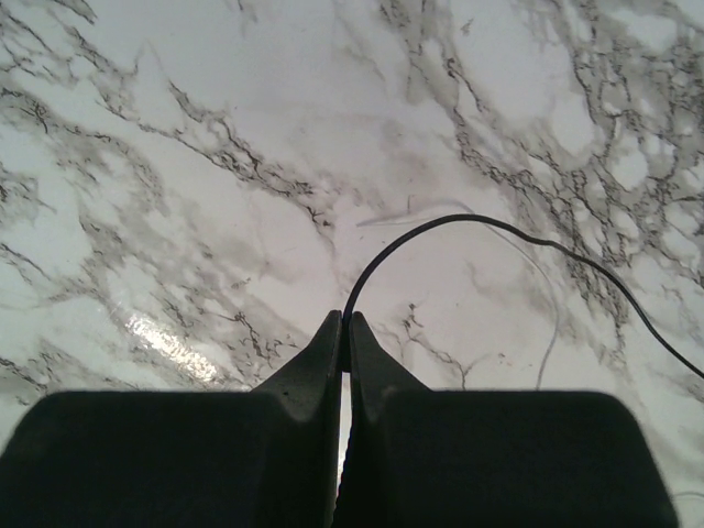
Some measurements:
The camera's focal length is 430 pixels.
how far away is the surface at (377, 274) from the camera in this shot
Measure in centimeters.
22.9 centimeters

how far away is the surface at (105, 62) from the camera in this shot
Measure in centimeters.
19.3 centimeters

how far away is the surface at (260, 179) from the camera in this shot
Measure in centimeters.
21.2 centimeters

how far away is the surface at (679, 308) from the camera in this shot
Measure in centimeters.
26.1 centimeters

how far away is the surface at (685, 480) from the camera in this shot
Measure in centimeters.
28.7 centimeters

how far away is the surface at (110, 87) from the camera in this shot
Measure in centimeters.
19.5 centimeters

